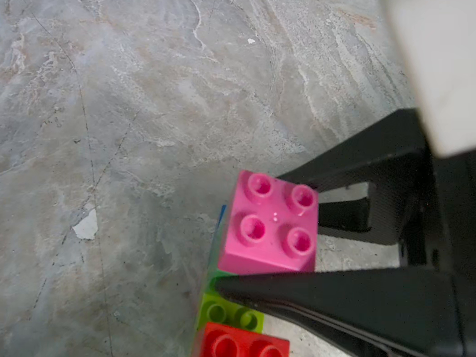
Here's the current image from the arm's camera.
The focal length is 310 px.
Rotating the picture 90 degrees counterclockwise, which would sit farther right, the red lego brick @ <227, 349> or the pink brick @ <270, 233>? Answer in JSON. Answer: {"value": "the red lego brick"}
If objects in the photo were listed from top to bottom, which of the red lego brick @ <227, 349> or the pink brick @ <270, 233> would come later? Answer in JSON. Answer: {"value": "the red lego brick"}
